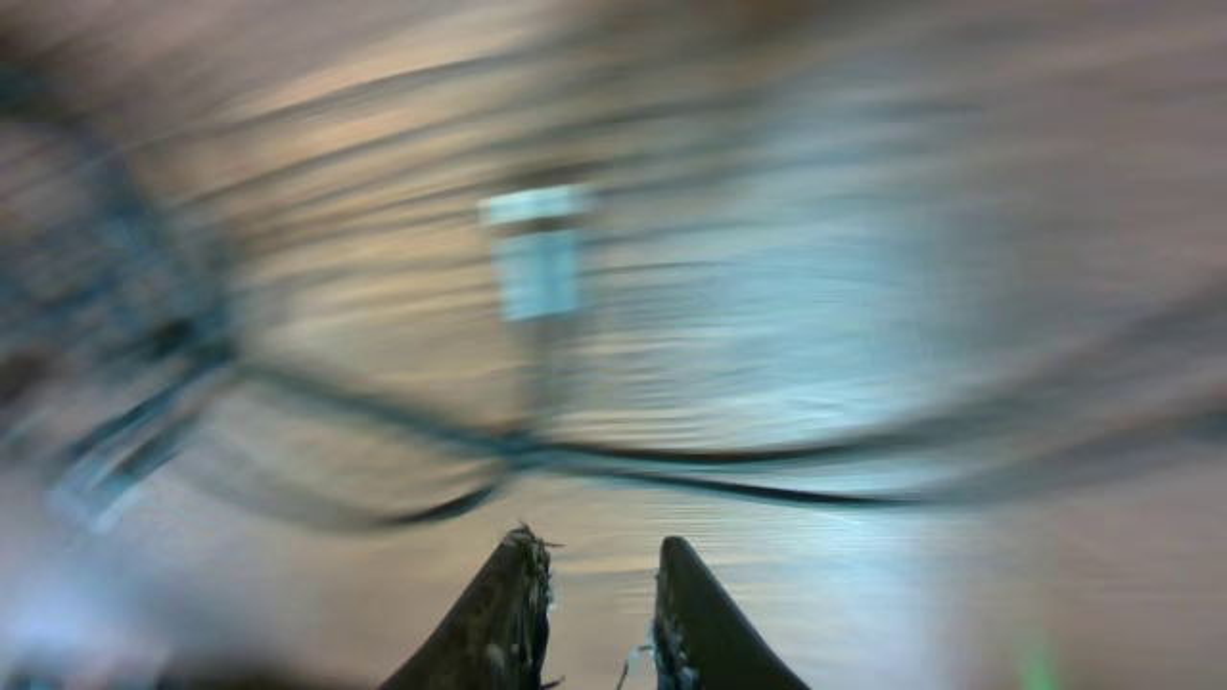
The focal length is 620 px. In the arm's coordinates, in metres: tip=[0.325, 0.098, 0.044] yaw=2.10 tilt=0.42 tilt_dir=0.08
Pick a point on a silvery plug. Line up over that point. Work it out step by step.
Silvery plug: at (537, 244)
Going straight down, the gripper lands at: (655, 336)
Offset right in the picture ≈ -0.024 m
Offset up in the picture ≈ 0.020 m
Picture right, in the arm's axes = (cos(yaw), sin(yaw)) = (cos(2.10), sin(2.10)) = (-0.505, 0.863)
Picture up, in the arm's axes = (-sin(yaw), cos(yaw)) = (-0.863, -0.505)
Move = offset right × picture right + offset up × picture up = -0.024 × (-0.505, 0.863) + 0.020 × (-0.863, -0.505) = (-0.005, -0.031) m
Goal = tip + move = (0.325, 0.098) + (-0.005, -0.031) = (0.320, 0.067) m
Distance to move = √((-0.005)² + (-0.031)²) = 0.031 m
Lined up to begin with (within 0.02 m)? 0.031 ≥ 0.02, so no
